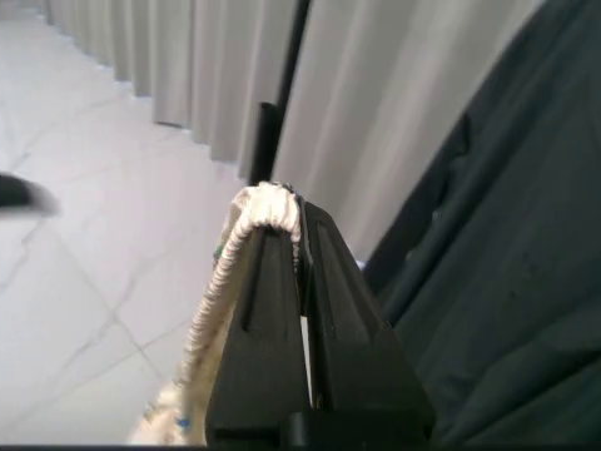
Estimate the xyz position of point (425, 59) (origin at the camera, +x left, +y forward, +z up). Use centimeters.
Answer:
(-32.1, 109.0, 43.3)

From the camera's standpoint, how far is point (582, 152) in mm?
373

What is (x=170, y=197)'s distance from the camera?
5.034 ft

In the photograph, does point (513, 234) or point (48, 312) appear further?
point (48, 312)

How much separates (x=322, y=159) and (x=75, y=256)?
0.872 meters

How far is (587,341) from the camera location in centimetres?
31.1

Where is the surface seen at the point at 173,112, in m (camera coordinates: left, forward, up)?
(0.606, 1.873, 0.539)

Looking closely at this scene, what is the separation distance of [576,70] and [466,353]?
0.303m

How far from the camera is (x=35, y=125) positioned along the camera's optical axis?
167.6 cm

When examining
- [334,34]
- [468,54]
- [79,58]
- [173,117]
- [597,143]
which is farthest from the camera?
[79,58]

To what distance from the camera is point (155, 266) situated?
127.2 centimetres

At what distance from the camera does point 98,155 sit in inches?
63.77

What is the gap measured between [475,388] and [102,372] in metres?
0.904

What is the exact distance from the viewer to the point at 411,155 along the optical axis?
47.99 inches

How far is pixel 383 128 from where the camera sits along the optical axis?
4.112 ft

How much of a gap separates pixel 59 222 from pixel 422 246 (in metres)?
1.225

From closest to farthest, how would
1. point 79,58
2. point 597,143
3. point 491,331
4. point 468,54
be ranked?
point 597,143, point 491,331, point 468,54, point 79,58

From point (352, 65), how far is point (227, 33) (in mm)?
534

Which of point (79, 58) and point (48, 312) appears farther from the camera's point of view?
point (79, 58)

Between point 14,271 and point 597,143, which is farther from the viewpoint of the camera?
point 14,271

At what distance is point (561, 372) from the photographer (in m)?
0.328

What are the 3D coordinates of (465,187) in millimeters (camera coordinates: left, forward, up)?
(-207, 538, 49)

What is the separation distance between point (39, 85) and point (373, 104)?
5.671 feet
